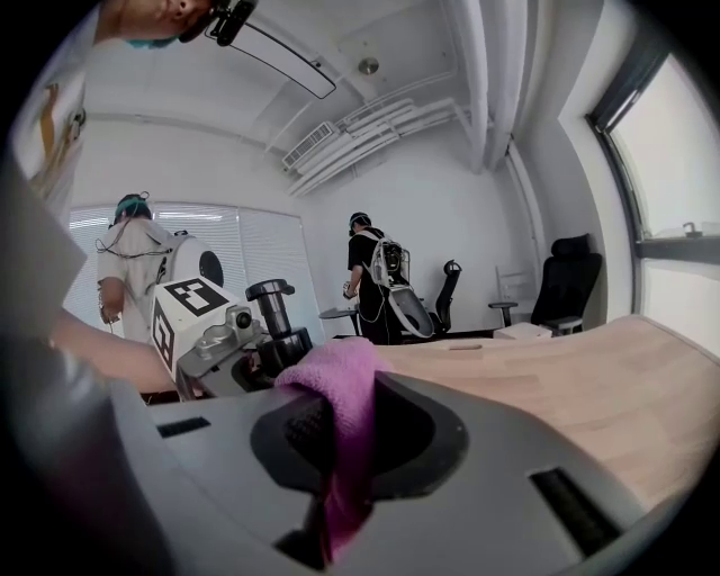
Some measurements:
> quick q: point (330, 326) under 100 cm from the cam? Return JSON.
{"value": false}
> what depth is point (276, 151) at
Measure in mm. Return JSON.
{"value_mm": 2235}
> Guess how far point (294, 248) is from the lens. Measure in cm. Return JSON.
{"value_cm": 255.5}
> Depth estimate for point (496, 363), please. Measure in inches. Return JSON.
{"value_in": 13.7}
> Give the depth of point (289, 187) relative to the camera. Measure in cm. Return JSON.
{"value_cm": 238.8}
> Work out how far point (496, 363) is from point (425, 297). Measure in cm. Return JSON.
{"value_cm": 182.5}
